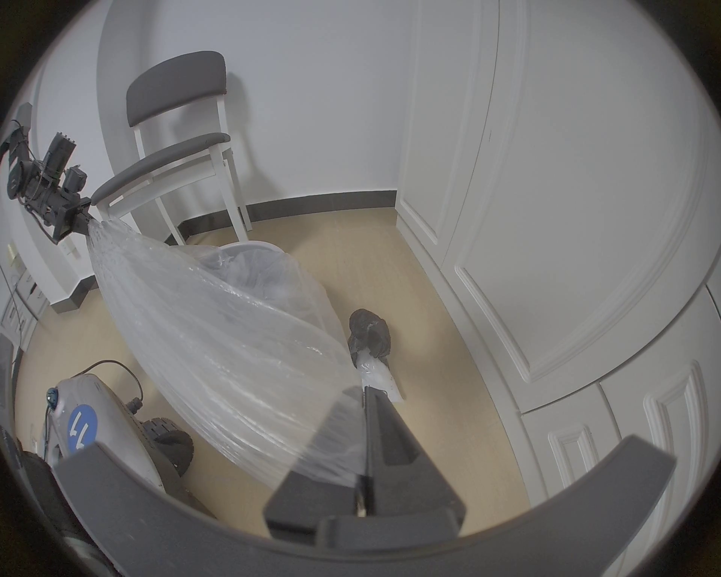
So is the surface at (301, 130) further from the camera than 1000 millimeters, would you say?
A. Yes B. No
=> B.
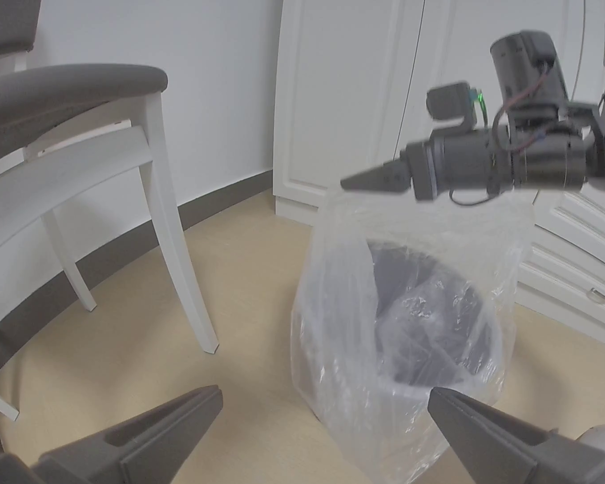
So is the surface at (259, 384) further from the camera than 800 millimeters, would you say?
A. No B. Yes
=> A.
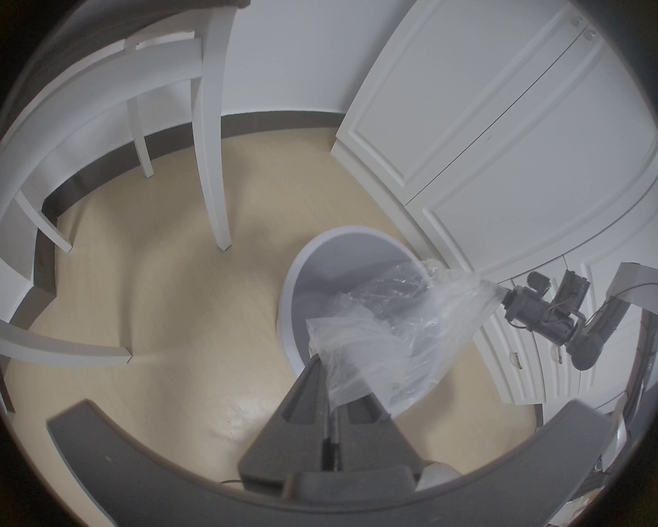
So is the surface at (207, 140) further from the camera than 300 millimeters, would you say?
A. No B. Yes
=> A.
